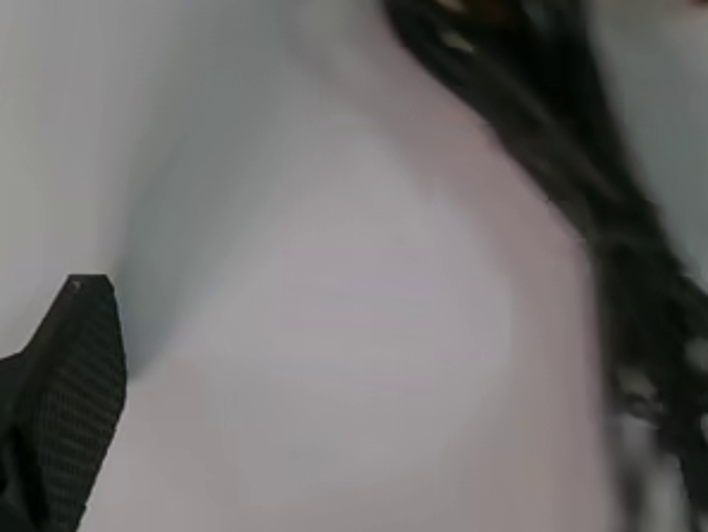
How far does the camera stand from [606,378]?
19.4cm

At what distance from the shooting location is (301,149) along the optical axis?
0.615 feet

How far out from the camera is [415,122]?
7.62 inches

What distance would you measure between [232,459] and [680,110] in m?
0.112

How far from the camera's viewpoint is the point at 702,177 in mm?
209

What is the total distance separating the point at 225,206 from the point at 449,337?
0.155 ft

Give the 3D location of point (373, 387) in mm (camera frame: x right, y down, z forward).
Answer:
(4, 22, 187)

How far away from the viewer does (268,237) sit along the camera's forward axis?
18.4 cm

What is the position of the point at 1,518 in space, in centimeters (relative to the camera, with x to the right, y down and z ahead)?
(-3.2, 2.3, 9.5)

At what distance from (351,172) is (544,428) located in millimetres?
60

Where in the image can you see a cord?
(559, 120)

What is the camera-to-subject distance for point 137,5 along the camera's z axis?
0.182 metres

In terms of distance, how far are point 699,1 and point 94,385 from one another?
0.147 meters

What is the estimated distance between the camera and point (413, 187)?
0.192 meters

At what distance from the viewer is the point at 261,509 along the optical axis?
18.0 cm
